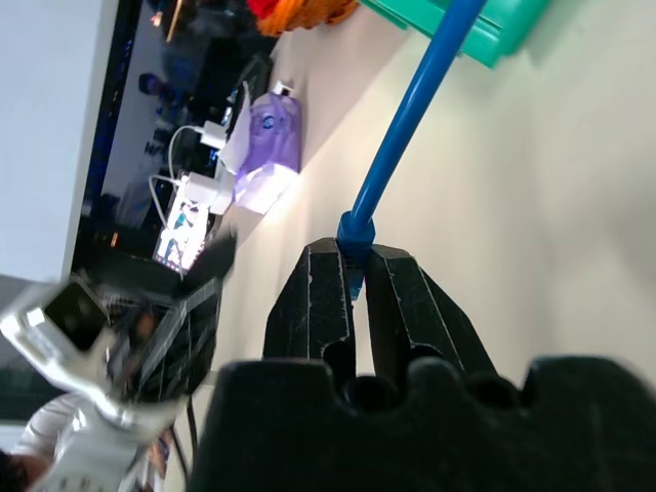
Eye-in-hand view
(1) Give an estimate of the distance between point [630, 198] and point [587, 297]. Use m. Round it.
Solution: 0.04
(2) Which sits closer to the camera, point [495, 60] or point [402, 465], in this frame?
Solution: point [402, 465]
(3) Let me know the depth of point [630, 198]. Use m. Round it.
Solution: 0.14
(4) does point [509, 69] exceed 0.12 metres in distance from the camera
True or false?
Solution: True.
